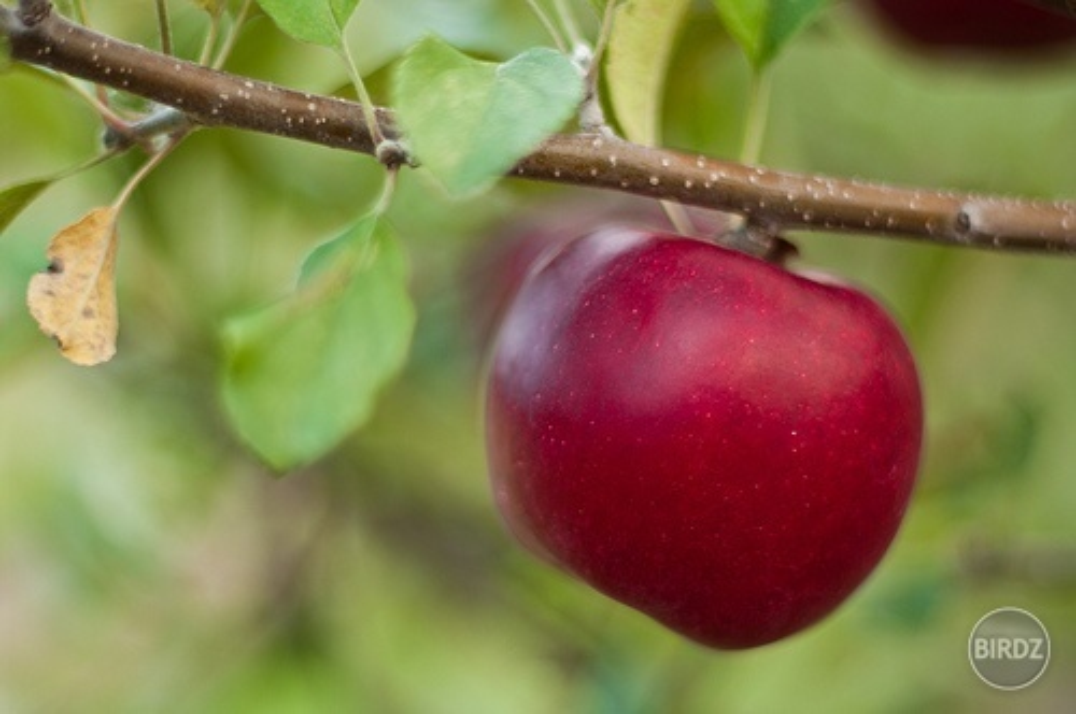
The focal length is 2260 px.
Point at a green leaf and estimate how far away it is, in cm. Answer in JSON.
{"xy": [321, 349], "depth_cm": 38.2}
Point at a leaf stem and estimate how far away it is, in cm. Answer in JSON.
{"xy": [362, 95], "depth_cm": 38.2}
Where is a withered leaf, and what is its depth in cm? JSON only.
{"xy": [80, 289], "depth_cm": 40.7}
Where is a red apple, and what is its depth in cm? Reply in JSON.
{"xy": [702, 431], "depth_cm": 40.9}
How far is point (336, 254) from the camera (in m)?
0.386
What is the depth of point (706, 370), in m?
0.410
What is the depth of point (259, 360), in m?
0.380
